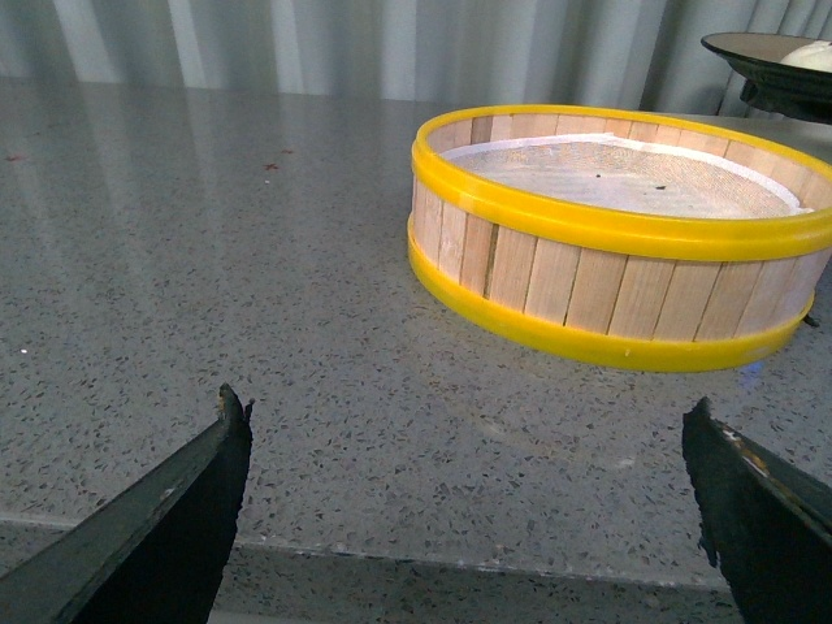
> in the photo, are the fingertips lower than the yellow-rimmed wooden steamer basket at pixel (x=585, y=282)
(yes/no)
Yes.
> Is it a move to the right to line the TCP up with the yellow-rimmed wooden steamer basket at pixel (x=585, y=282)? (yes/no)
Yes.
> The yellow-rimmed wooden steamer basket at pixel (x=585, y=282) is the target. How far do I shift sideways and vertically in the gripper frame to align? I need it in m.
0.059 m right / 0.021 m down.
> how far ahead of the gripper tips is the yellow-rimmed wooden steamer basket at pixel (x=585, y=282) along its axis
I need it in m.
Approximately 0.108 m.
